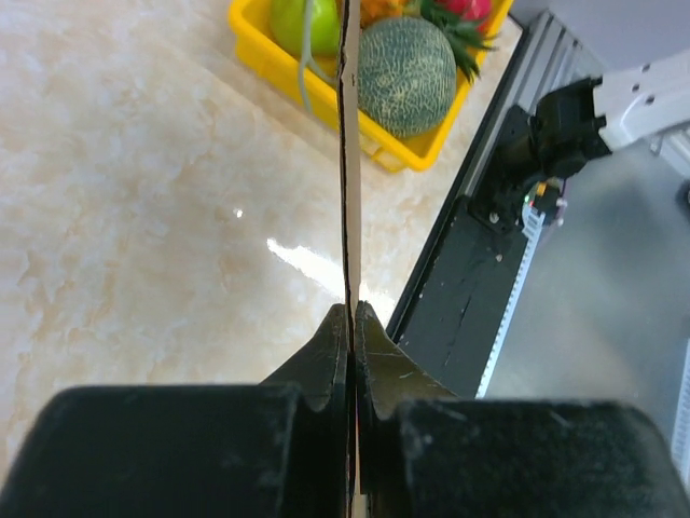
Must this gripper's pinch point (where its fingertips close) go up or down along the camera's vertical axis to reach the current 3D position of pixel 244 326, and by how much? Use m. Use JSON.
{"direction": "down", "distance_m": 0.044}

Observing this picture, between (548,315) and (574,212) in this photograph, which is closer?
(548,315)

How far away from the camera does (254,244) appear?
16.36 inches

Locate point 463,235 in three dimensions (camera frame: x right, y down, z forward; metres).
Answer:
(0.139, -0.029, 0.521)

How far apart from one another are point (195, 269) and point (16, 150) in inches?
6.79

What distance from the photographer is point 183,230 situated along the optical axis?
0.39 m

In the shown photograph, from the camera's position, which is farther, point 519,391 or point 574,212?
point 574,212

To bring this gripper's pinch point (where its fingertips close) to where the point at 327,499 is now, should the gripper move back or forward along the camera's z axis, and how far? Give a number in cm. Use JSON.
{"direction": "back", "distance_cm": 8.1}

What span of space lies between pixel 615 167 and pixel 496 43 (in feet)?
0.92

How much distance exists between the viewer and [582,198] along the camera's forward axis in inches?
25.09

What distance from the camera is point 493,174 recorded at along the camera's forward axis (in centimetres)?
54.9

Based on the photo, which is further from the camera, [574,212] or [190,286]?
[574,212]

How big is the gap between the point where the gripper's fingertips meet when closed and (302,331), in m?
0.28

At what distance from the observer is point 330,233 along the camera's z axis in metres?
0.45

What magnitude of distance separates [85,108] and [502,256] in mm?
481

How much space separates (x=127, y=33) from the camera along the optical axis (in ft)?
1.31

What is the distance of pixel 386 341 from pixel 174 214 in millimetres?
338

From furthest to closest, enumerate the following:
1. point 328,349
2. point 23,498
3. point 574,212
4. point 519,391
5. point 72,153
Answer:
1. point 574,212
2. point 519,391
3. point 72,153
4. point 328,349
5. point 23,498

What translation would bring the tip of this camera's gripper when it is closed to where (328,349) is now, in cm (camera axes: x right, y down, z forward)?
(-0.6, 0.2, -4.9)

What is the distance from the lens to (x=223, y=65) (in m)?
0.44

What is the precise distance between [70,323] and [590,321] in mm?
617

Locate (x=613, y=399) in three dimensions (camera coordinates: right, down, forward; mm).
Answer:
(364, 193, 576)

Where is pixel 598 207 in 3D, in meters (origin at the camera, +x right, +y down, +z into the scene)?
(0.382, -0.080, 0.642)

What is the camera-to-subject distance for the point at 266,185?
0.43m

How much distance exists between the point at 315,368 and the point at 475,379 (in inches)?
17.42

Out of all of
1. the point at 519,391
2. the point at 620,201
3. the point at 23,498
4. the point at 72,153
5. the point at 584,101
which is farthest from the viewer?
the point at 620,201

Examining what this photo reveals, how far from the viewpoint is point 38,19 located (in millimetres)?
370
